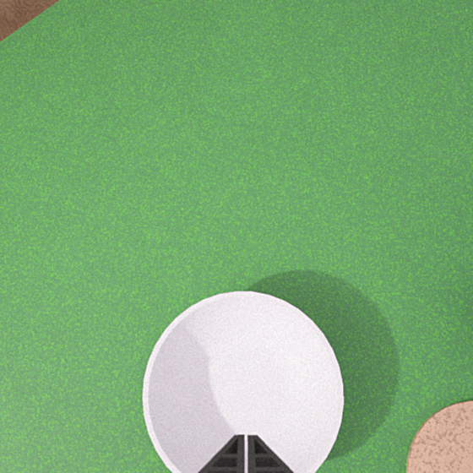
distance, fingertips to the bowl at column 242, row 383 (cm):
13.1
fingertip move to the surface at column 383, row 466 (cm; count left and up and forward as positive):
-8.2, -6.0, +11.7
forward gap from fingertips along the gripper's axis to the surface at column 463, row 258 (cm):
15.2
jaw tip to the surface at column 415, row 318 distance (cm):
18.1
Wrist camera up/down from the gripper's centerline toward the surface at column 463, row 258:
up
lateral correction for the surface at column 463, row 258:
right
